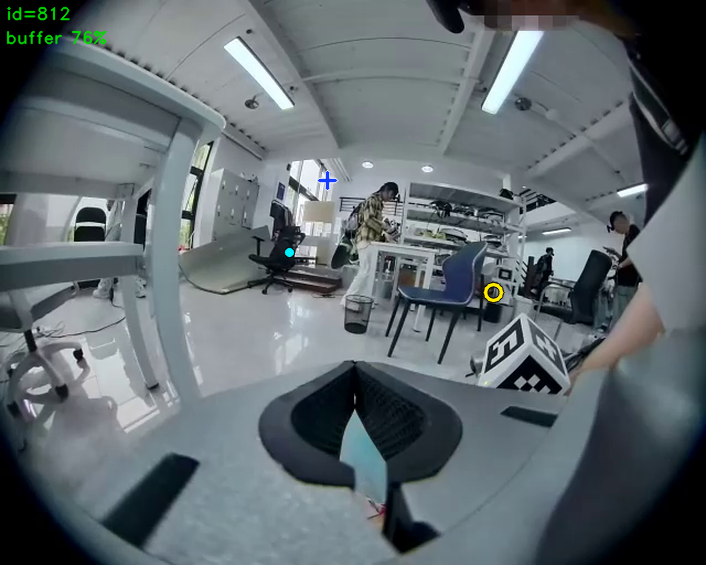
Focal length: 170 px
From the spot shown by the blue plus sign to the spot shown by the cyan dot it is 4.72 m.
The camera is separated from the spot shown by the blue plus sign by 5.62 m.
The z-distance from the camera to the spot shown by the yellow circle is 2.53 m.
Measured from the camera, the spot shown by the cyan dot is 2.25 m away.
